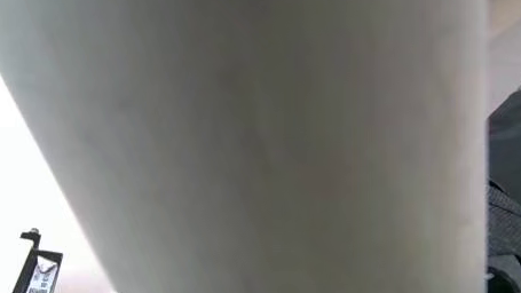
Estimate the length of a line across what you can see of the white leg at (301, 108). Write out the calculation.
True size ≈ 5.4 cm
Edges: (20, 108), (484, 108)
Size in pixels = 484 − 20 = 464 px
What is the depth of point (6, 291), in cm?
15.4
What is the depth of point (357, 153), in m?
0.048
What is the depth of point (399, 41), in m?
0.044
